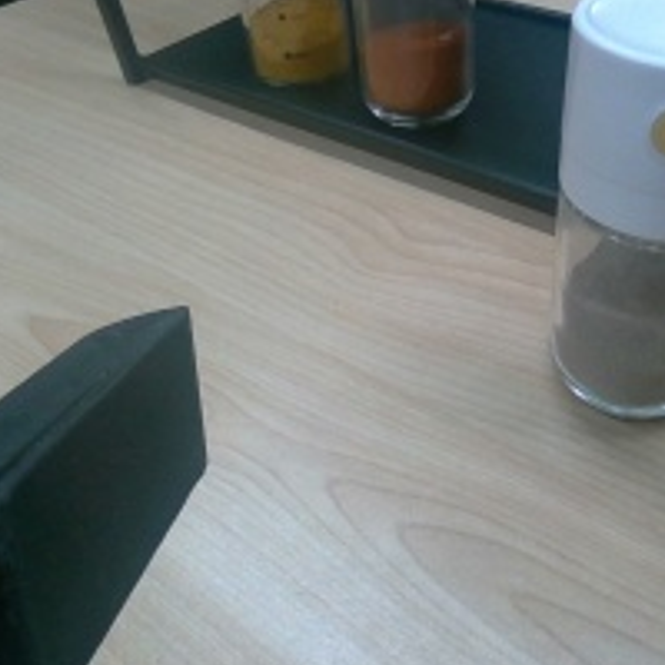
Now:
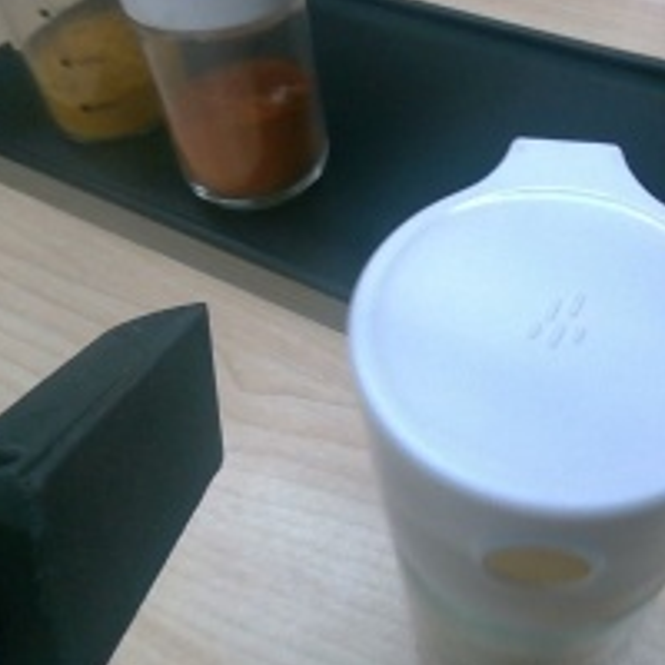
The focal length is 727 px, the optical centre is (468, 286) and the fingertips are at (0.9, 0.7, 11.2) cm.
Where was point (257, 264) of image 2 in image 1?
[415, 167]
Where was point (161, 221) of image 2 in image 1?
[338, 138]
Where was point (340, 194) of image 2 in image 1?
[479, 122]
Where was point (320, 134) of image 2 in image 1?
[470, 77]
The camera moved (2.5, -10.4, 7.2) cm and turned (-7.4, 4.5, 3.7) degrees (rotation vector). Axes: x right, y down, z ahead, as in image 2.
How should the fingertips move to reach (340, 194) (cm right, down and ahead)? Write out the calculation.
Same point in image 1: (479, 122)
Lens distortion: small
Without the rotation = (479, 122) rotated by (7.4, -4.5, -3.7) degrees = (407, 21)
Parallax in y = 21 - 194 = -173 px
Pixels from centre = 21 - 286 = -265 px
Depth = (focal length * move down - pixels from centre * move ahead) / parallax = (727 * (-10.4) - (-265) * 7.2) / (-173) = (-7560.8 - (-1908)) / (-173) = -5652.8 / (-173) = 32.7 cm
Right of the camera = (x - centre x) * depth / focal length = (340 - 468) * 32.7 / 727 = -5.8 cm
Down from the camera = (y - centre y) * depth / focal length = (194 - 286) * 32.7 / 727 = -4.1 cm
Offset = (right, down, depth) - fingertips = (-5.8, -4.1, 32.7) - (0.9, 0.7, 11.2) = (-6.7, -4.8, 21.5) cm
Would closing now pinch that exact spot? no
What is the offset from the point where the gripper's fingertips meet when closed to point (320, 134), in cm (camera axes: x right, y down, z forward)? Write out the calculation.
Same point in image 1: (470, 77)
Lens distortion: small
Without the rotation = (470, 77) rotated by (7.4, -4.5, -3.7) degrees = (394, -28)
Parallax in y = -28 - 134 = -162 px
Pixels from centre = -28 - 286 = -314 px
Depth = (focal length * move down - pixels from centre * move ahead) / parallax = (727 * (-10.4) - (-314) * 7.2) / (-162) = (-7560.8 - (-2260.8)) / (-162) = -5300 / (-162) = 32.7 cm
Right of the camera = (x - centre x) * depth / focal length = (320 - 468) * 32.7 / 727 = -6.7 cm
Down from the camera = (y - centre y) * depth / focal length = (134 - 286) * 32.7 / 727 = -6.8 cm
Offset = (right, down, depth) - fingertips = (-6.7, -6.8, 32.7) - (0.9, 0.7, 11.2) = (-7.6, -7.5, 21.5) cm
Would closing now pinch that exact spot? no
